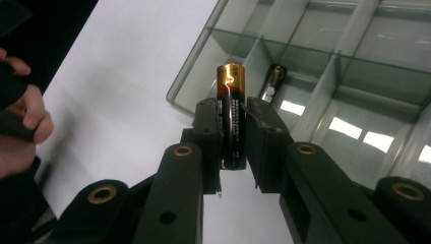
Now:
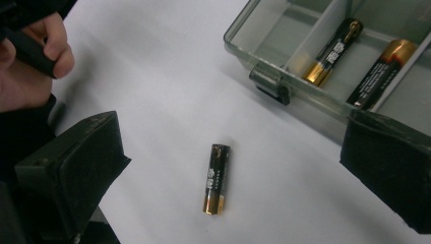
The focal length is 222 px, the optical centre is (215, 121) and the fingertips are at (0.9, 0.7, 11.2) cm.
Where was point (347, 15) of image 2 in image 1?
[271, 61]
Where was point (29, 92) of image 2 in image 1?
[12, 160]
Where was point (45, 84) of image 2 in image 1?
[28, 151]
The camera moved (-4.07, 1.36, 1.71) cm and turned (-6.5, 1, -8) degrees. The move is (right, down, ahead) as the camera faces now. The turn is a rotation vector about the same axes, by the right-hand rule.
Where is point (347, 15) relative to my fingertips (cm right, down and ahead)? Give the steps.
Same point in image 1: (271, 61)
Lens distortion: small
With the camera's turn undone = (271, 61) rotated by (6.5, -1, 8) degrees = (279, 42)
Parallax in x = 279 - 347 = -68 px
Pixels from centre = 279 - 215 = 64 px
Depth = (focal length × move right - pixels from centre × move ahead) / parallax = (222 × (-4.07) - 64 × 1.71) / (-68) = (-903.54 - 109.44) / (-68) = -1012.98 / (-68) = 14.9 cm
Right of the camera ≈ 9.0 cm
Down from the camera ≈ -7.2 cm
From the fingertips = (right, down, depth) - fingertips = (9.0, -7.2, 14.9) - (0.9, 0.7, 11.2) = (8.1, -7.9, 3.7) cm
Between the fingers? no
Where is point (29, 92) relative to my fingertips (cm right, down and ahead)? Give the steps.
Same point in image 1: (12, 160)
Lens distortion: small
With the camera's turn undone = (12, 160) rotated by (6.5, -1, 8) degrees = (4, 106)
Parallax in x = 4 - 29 = -25 px
Pixels from centre = 4 - 215 = -211 px
Depth = (focal length × move right - pixels from centre × move ahead) / parallax = (222 × (-4.07) - (-211) × 1.71) / (-25) = (-903.54 - (-360.81)) / (-25) = -542.73 / (-25) = 21.7 cm
Right of the camera ≈ -18.3 cm
Down from the camera ≈ -3.0 cm
From the fingertips = (right, down, depth) - fingertips = (-18.3, -3.0, 21.7) - (0.9, 0.7, 11.2) = (-19.2, -3.7, 10.5) cm
Between the fingers? no
